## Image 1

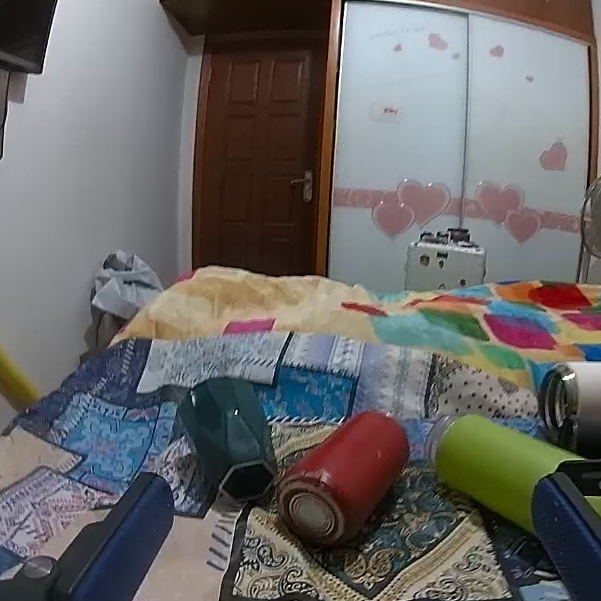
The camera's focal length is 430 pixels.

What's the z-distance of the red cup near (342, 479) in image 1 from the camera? I'd say 10.1 inches.
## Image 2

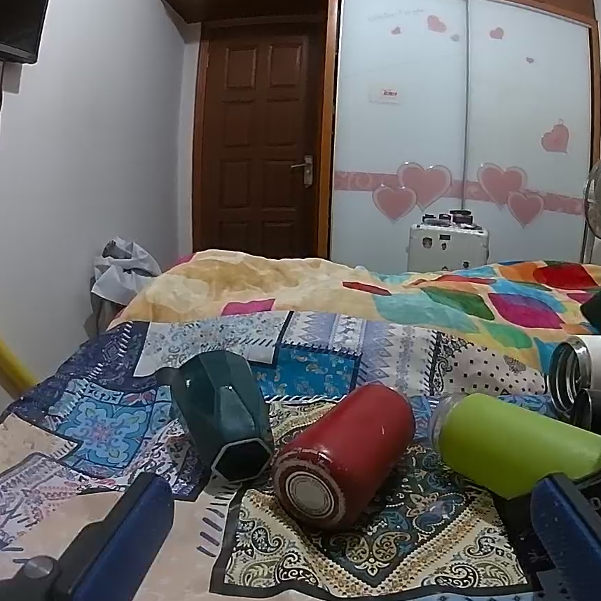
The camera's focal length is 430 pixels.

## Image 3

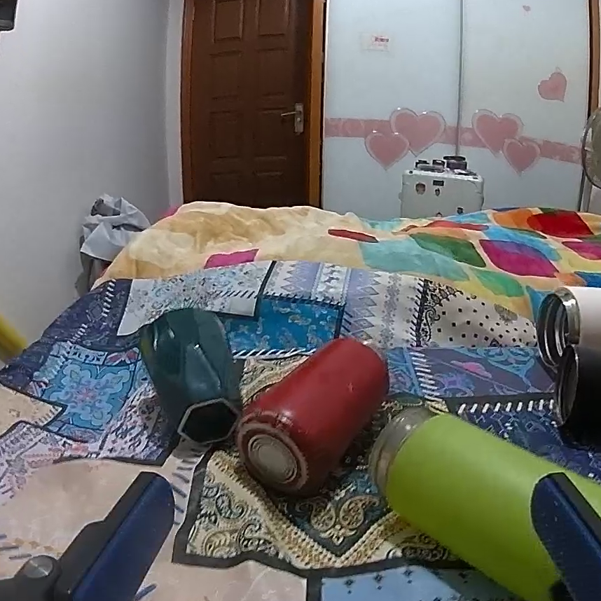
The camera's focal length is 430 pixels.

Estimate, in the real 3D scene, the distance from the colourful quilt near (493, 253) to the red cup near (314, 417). Straight line: 27.9 inches.
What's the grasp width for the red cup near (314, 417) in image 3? Best guess: 2.3 inches.
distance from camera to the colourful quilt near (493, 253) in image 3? 32.5 inches or so.
